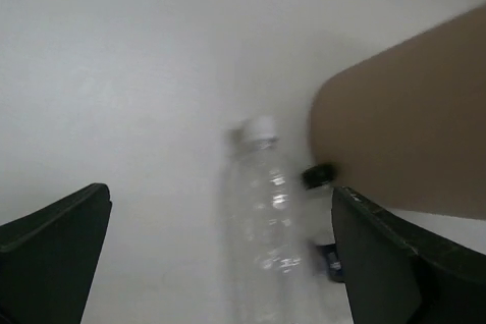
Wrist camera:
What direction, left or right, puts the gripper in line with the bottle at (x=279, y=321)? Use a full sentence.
To grasp the bottle at (x=279, y=321), the jaws have to slide right.
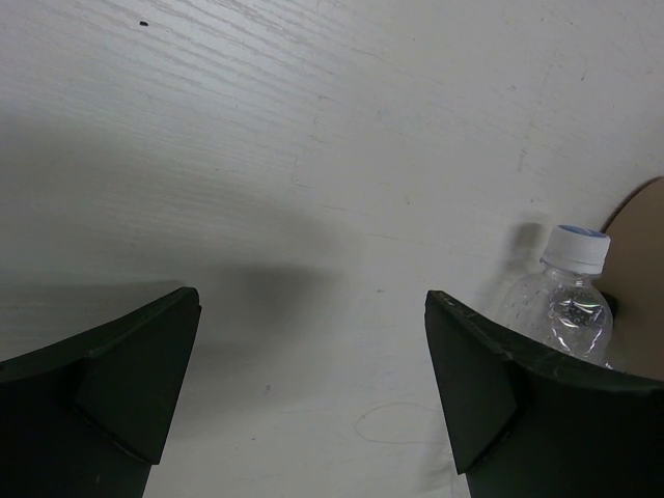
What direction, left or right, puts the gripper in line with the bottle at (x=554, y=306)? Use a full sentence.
To grasp the bottle at (x=554, y=306), the jaws have to slide right.
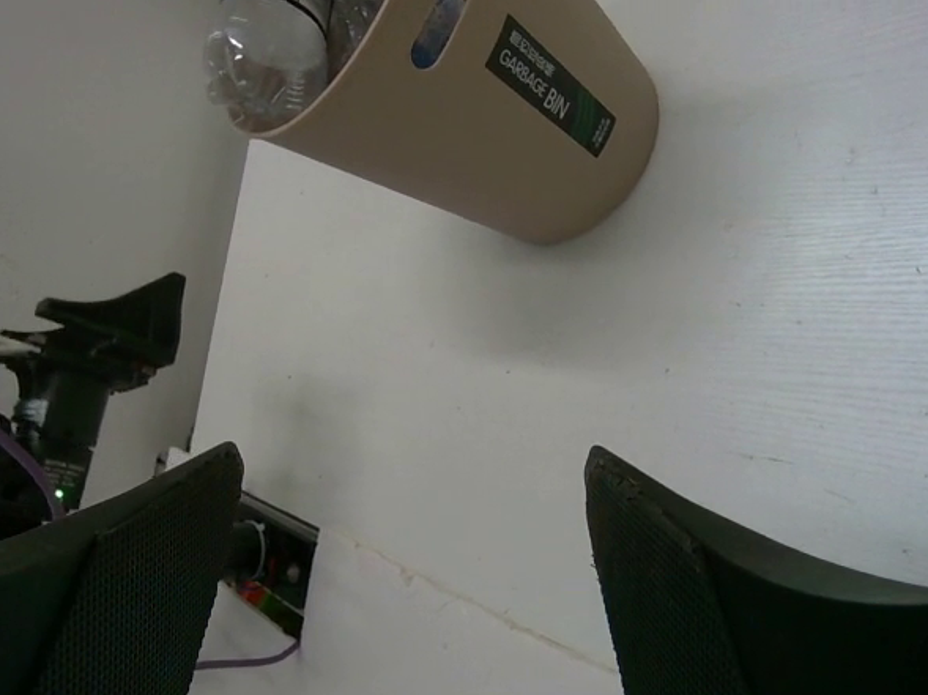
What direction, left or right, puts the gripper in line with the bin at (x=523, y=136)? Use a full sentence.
To grasp the bin at (x=523, y=136), the jaws have to slide right.
